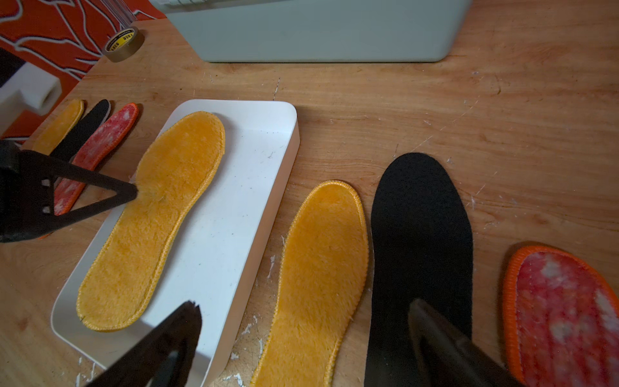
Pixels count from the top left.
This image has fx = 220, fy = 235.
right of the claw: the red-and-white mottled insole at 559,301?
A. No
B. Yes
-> B
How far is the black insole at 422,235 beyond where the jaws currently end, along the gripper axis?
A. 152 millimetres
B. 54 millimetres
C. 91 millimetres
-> C
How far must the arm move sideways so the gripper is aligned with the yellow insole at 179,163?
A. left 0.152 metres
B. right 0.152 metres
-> A
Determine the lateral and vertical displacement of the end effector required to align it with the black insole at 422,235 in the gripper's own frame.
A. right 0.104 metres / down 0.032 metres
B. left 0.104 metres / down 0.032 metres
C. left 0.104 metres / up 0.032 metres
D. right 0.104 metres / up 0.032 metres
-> A
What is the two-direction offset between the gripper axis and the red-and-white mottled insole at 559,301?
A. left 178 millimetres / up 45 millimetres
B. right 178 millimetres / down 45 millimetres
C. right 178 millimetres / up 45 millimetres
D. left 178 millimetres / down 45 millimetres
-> B
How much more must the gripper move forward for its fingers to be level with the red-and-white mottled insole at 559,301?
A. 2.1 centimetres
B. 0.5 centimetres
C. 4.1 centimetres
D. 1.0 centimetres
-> C
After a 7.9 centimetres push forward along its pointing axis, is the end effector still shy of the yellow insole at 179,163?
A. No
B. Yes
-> B
